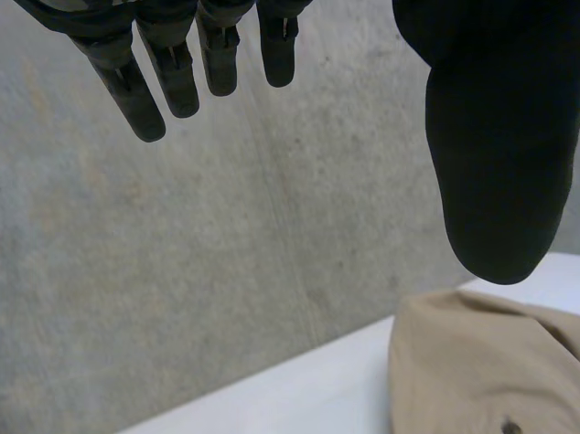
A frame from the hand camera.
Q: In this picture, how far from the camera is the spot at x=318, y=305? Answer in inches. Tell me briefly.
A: From the viewpoint of this photo, the spot at x=318, y=305 is 29.6 in away.
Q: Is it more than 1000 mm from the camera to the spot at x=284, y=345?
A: No
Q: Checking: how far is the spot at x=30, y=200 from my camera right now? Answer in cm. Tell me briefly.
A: The distance from the camera to the spot at x=30, y=200 is 58.8 cm.
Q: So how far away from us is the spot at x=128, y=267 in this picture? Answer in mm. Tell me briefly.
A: The spot at x=128, y=267 lies at roughly 638 mm from the camera.
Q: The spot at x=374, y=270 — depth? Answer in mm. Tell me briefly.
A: The camera sees the spot at x=374, y=270 at a depth of 789 mm.
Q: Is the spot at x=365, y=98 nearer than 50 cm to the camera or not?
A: No
